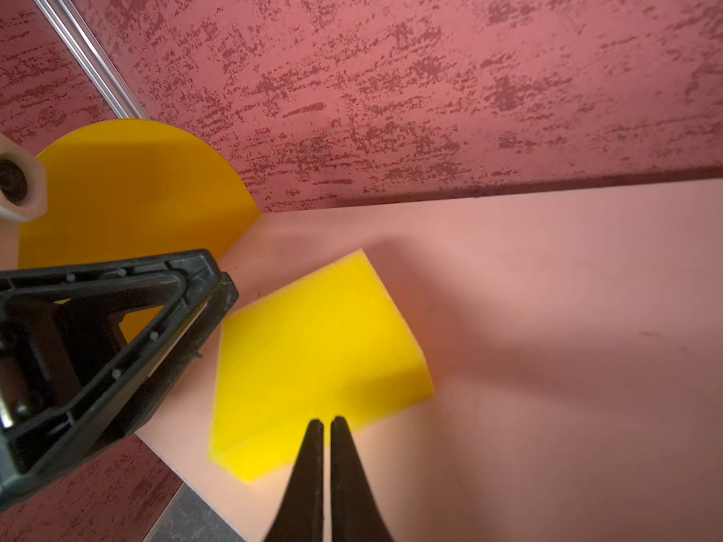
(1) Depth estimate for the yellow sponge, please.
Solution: Approximately 121 mm.
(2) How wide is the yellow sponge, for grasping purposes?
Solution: Approximately 82 mm.
